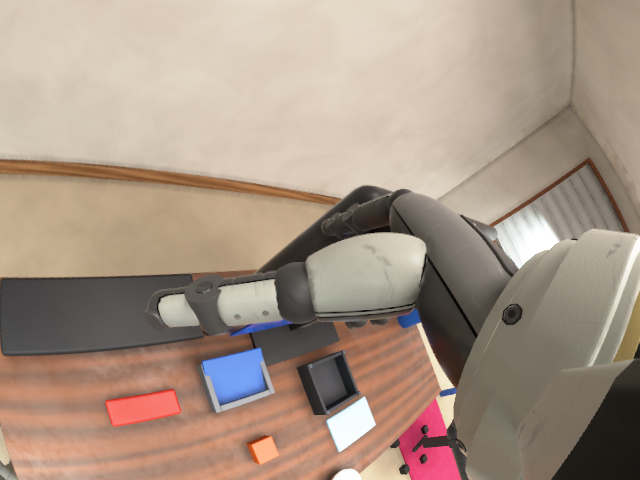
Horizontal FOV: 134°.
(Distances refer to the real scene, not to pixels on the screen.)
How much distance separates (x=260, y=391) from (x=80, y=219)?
48.45 inches

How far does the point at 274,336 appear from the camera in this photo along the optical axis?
23.94 inches

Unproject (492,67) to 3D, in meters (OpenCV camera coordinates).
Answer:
(1.186, -1.186, 1.361)

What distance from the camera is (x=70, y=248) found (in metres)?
0.900

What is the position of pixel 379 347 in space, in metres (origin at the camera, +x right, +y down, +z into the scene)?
(0.195, 0.352, 0.838)

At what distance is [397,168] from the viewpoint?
90.53 inches

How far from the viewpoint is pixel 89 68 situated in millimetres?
650

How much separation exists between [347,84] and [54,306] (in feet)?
4.869

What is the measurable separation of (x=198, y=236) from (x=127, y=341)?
3.700ft

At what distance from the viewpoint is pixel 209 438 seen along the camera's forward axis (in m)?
0.399

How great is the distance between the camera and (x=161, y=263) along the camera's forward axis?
1213 millimetres

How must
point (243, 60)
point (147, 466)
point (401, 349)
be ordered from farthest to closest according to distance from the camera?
point (243, 60)
point (401, 349)
point (147, 466)

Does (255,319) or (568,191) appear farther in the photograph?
(568,191)

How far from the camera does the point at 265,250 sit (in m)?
1.713

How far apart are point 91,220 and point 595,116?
412.3 cm

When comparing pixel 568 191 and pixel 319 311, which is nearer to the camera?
pixel 319 311

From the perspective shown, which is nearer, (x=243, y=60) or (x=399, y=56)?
(x=243, y=60)

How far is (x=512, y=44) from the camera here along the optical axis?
116.7 cm

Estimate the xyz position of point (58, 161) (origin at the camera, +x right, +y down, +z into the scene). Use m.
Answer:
(-1.341, -0.403, 0.909)

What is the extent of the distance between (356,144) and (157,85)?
1311 millimetres

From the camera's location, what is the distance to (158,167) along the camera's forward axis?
4.339 ft

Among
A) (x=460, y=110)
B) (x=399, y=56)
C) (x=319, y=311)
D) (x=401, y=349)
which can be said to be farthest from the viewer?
(x=460, y=110)

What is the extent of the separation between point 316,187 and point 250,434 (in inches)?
74.44
